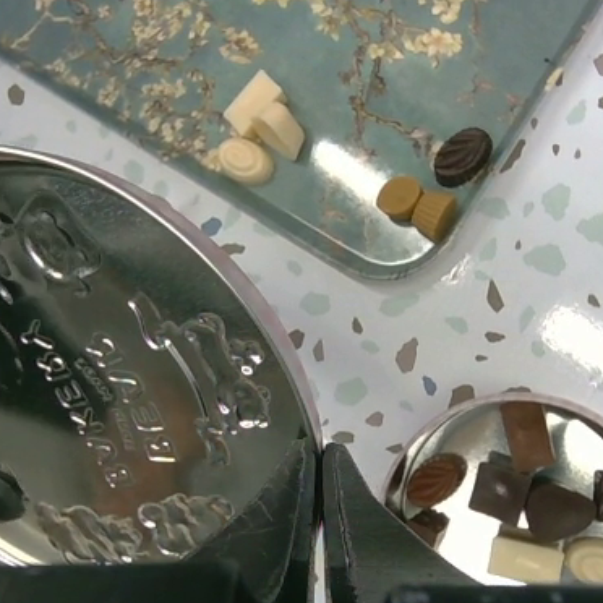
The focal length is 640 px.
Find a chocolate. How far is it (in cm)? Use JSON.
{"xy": [462, 156], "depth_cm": 34.3}
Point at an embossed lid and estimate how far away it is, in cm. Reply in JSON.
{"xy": [0, 302], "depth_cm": 15.1}
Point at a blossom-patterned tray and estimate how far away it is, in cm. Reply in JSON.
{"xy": [386, 67], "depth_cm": 37.2}
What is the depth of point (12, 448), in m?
0.172
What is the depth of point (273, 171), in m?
0.397
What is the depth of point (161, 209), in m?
0.126
